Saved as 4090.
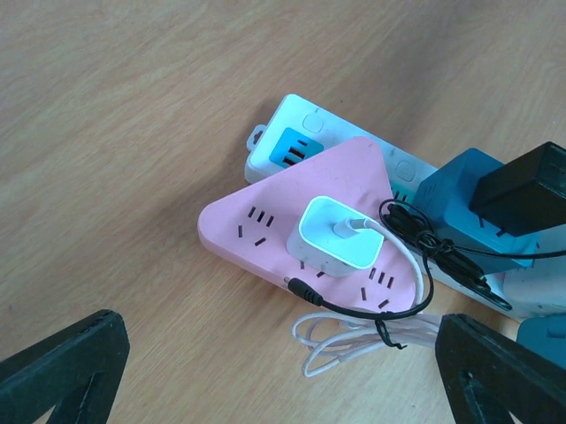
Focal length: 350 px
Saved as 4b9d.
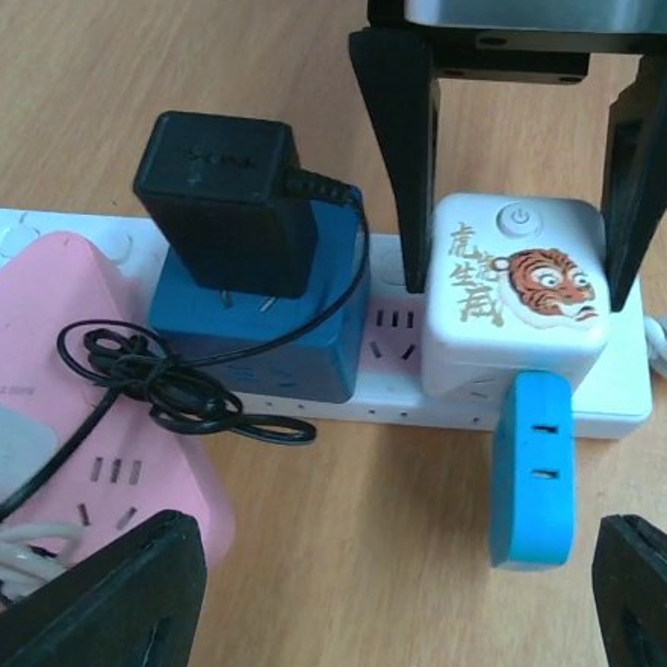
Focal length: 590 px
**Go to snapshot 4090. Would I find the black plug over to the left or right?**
right

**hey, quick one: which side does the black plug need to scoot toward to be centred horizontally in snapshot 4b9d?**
right

